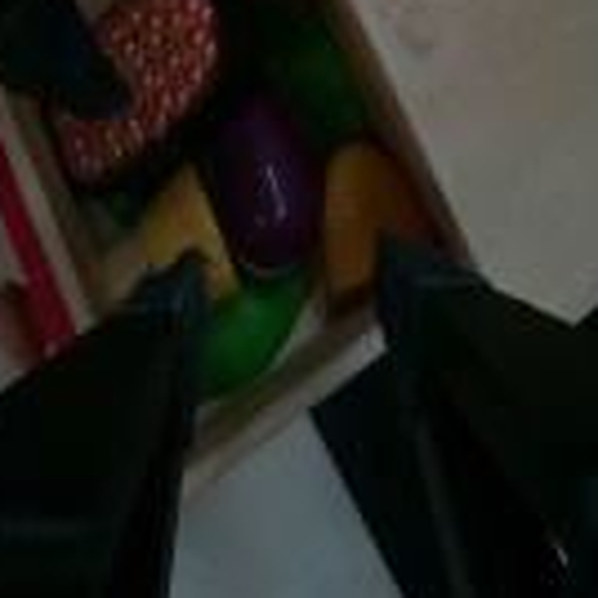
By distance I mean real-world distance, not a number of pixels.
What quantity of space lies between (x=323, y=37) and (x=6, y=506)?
0.215 meters

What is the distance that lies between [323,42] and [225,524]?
0.141m

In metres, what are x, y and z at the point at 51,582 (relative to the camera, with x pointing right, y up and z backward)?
(-0.025, -0.021, -0.071)

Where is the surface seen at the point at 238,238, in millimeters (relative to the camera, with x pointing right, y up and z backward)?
(-21, 16, -246)

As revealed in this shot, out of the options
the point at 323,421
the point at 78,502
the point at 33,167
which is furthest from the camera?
the point at 323,421

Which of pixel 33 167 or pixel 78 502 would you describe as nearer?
pixel 78 502

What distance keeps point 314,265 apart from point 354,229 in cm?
2.6

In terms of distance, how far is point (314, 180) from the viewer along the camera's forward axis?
0.249 m

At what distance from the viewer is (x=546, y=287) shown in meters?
0.181

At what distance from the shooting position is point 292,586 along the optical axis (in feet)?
0.894

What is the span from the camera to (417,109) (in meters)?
0.179

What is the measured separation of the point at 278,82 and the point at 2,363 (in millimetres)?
129

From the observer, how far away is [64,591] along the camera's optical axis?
0.235 ft

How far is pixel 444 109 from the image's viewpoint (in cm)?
18.0

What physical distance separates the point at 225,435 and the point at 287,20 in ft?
0.426

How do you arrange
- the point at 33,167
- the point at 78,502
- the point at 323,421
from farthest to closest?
the point at 323,421, the point at 33,167, the point at 78,502

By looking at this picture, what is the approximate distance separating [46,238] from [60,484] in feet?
0.353

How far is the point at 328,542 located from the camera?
0.904 ft

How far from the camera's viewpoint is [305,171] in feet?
0.803

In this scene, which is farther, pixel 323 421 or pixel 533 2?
pixel 323 421

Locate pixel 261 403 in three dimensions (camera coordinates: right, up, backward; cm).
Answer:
(-1.1, -2.1, -19.8)

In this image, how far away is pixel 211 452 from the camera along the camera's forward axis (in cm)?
18.4
